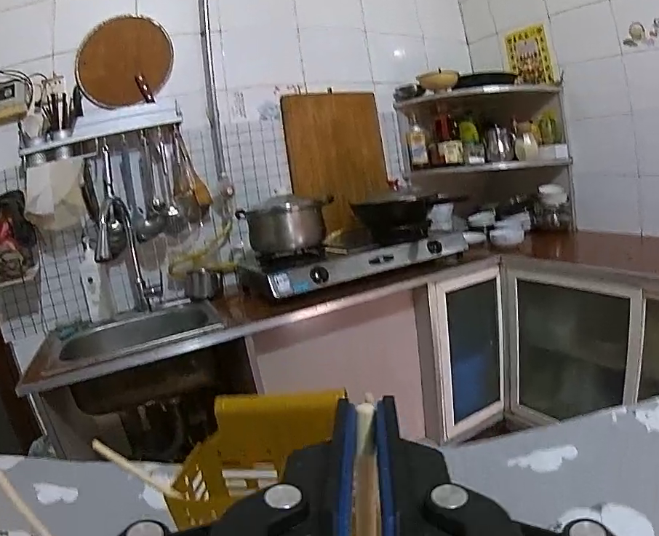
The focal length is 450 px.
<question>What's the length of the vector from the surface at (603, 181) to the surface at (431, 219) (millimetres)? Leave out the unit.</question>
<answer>757</answer>
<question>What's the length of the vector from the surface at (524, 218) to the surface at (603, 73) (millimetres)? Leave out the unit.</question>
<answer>724</answer>
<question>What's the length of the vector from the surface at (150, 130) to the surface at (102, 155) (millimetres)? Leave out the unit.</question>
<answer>189</answer>
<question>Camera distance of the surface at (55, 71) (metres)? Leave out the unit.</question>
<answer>1.284</answer>
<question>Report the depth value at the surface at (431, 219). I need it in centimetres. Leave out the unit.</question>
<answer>168.3</answer>
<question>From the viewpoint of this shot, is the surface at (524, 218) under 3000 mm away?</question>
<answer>Yep.</answer>
